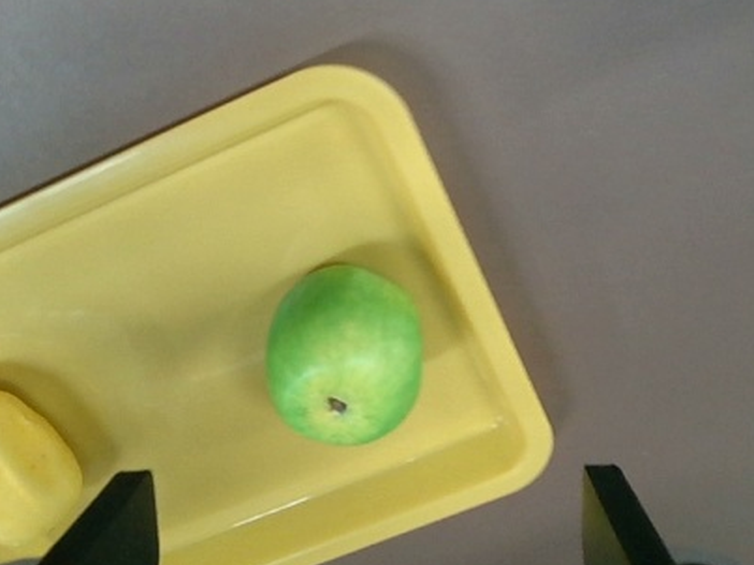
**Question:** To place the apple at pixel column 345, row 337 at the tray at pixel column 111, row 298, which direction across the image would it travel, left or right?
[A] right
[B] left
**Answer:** B

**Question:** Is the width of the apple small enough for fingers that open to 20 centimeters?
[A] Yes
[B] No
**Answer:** A

